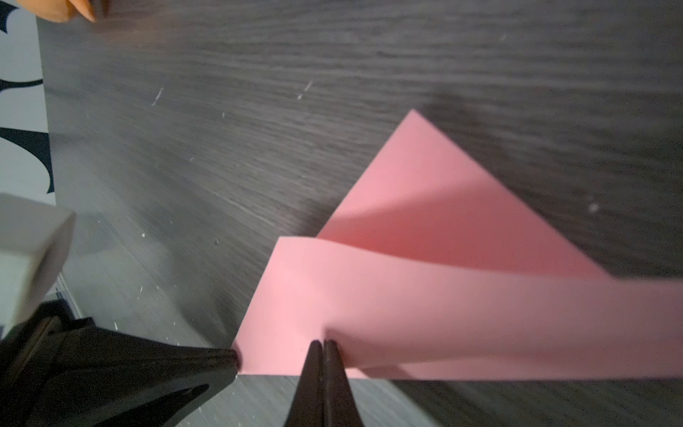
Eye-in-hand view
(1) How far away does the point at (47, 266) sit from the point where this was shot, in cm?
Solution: 9.0 cm
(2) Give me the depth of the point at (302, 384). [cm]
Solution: 7.1 cm
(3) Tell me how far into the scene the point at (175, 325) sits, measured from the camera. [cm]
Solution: 19.9 cm
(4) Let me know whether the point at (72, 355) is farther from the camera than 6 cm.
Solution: yes
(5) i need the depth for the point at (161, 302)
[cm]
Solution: 21.1 cm
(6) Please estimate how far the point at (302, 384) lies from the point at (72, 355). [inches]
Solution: 4.7 in
